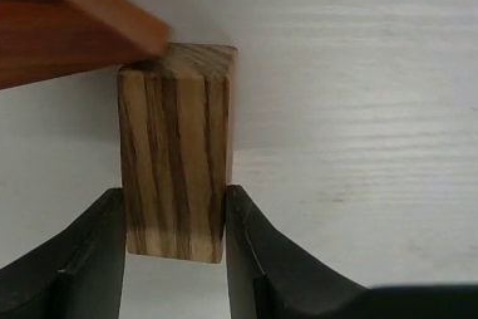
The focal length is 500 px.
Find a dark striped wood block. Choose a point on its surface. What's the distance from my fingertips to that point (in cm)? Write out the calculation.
Where the fingertips would meet: pixel (177, 197), depth ≈ 14.9 cm
Dark striped wood block: pixel (176, 97), depth ≈ 13.1 cm
Ahead = object depth - fingertip depth = 13.1 - 14.9 = -1.8 cm
Right of the fingertips ≈ 0.0 cm
Down from the fingertips ≈ -2.9 cm
Straight-line distance = sqrt(ahead^2 + right^2 + down^2) = sqrt((-1.8)^2 + 0.0^2 + (-2.9)^2) = 3.4 cm
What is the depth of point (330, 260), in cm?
18.3
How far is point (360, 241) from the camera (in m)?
0.18
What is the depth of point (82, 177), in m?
0.18
